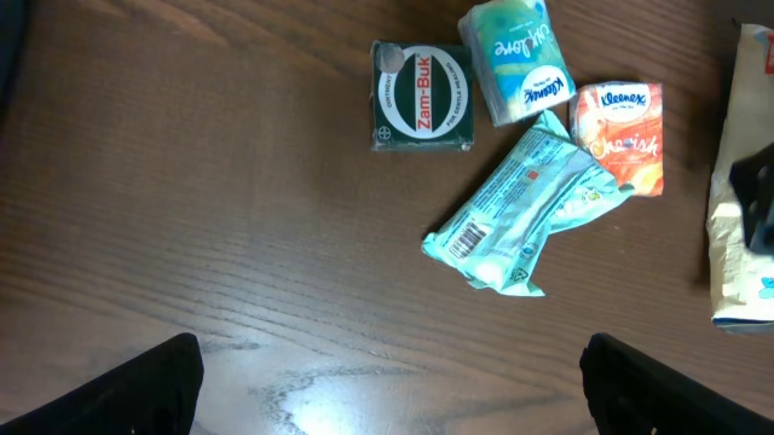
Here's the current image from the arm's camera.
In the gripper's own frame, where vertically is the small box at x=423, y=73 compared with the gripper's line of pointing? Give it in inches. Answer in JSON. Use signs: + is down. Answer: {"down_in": -1.8}
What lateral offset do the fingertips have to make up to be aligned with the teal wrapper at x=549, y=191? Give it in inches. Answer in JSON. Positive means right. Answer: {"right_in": 3.9}
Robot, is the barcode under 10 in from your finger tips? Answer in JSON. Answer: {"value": true}
